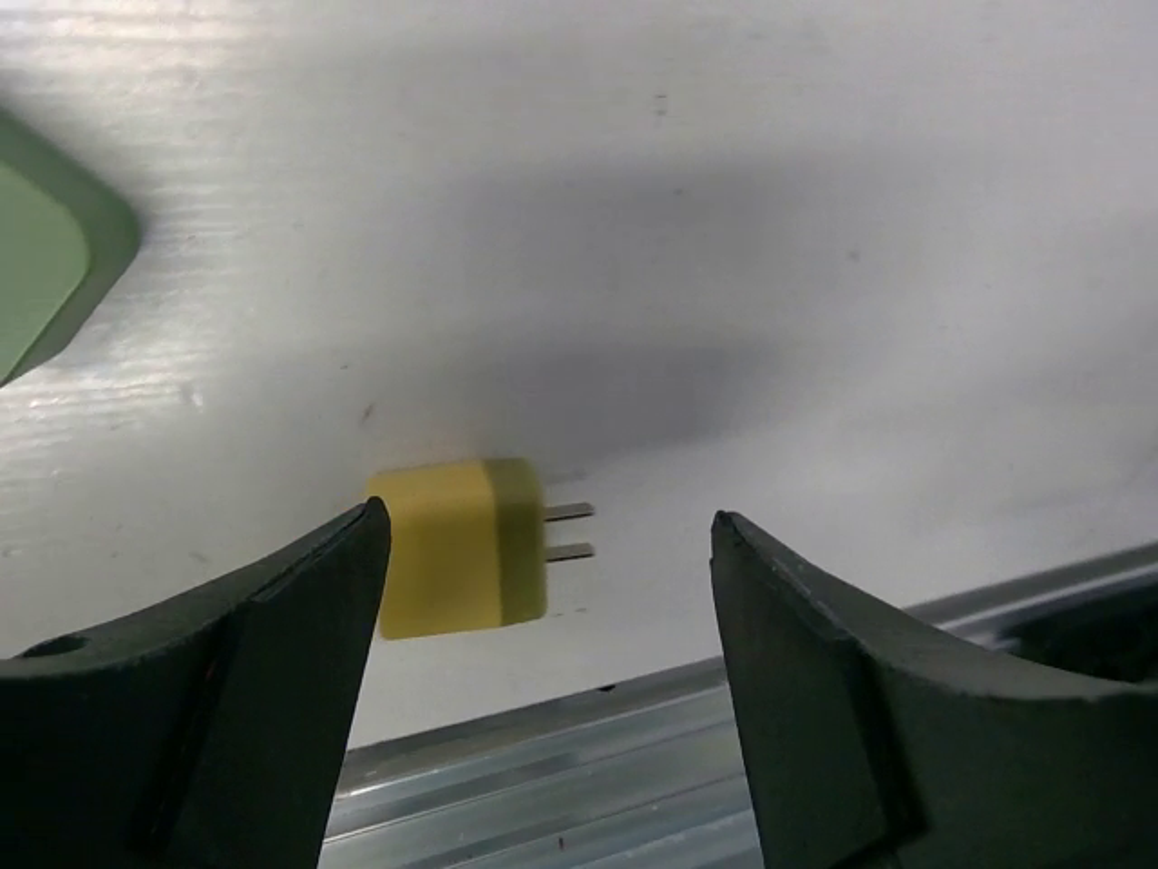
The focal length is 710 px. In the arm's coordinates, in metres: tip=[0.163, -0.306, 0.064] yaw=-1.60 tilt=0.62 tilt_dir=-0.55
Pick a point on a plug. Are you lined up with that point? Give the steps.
Plug: at (458, 545)
Going straight down, the gripper lands at: (491, 440)
Offset right in the image ≈ -0.014 m
Offset up in the image ≈ -0.018 m
Image right, in the arm's axes = (cos(yaw), sin(yaw)) = (cos(-1.60), sin(-1.60)) = (-0.029, -1.000)
Image up, in the arm's axes = (-sin(yaw), cos(yaw)) = (1.000, -0.029)
Move = offset right · image right + offset up · image up = -0.014 · (-0.029, -1.000) + (-0.018) · (1.000, -0.029) = (-0.018, 0.015) m
New position = tip + move = (0.163, -0.306) + (-0.018, 0.015) = (0.145, -0.291) m
Distance to move = √((-0.018)² + 0.015²) = 0.023 m
Lined up (within 0.02 m)? 0.023 ≥ 0.02, so no
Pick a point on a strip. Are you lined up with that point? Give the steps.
Strip: at (46, 254)
Going straight down, the gripper lands at: (491, 440)
Offset right in the image ≈ -0.088 m
Offset up in the image ≈ 0.054 m
Image right, in the arm's axes = (cos(yaw), sin(yaw)) = (cos(-1.60), sin(-1.60)) = (-0.029, -1.000)
Image up, in the arm's axes = (-sin(yaw), cos(yaw)) = (1.000, -0.029)
Move = offset right · image right + offset up · image up = -0.088 · (-0.029, -1.000) + 0.054 · (1.000, -0.029) = (0.057, 0.086) m
New position = tip + move = (0.163, -0.306) + (0.057, 0.086) = (0.220, -0.220) m
Distance to move = √(0.057² + 0.086²) = 0.103 m
Lined up (within 0.02 m)? 0.103 ≥ 0.02, so no
